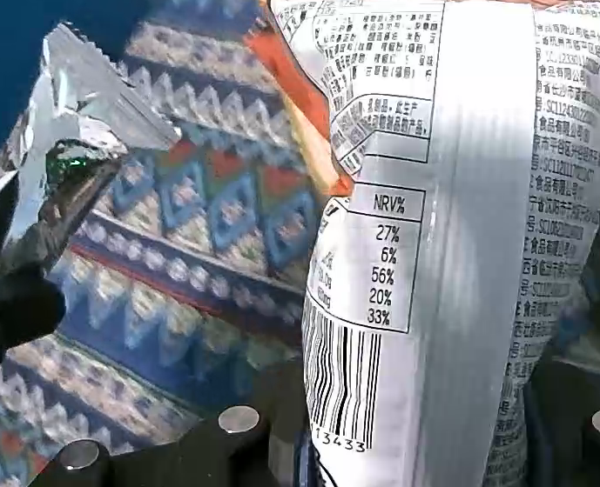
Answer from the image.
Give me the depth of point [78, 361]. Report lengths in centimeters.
28.9 centimeters
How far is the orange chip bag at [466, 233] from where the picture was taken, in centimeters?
6.8 centimeters
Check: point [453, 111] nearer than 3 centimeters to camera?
No
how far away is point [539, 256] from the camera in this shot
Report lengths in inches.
2.7 inches
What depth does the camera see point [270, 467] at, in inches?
3.0 inches
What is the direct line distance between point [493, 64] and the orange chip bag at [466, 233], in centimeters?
2.5 centimeters
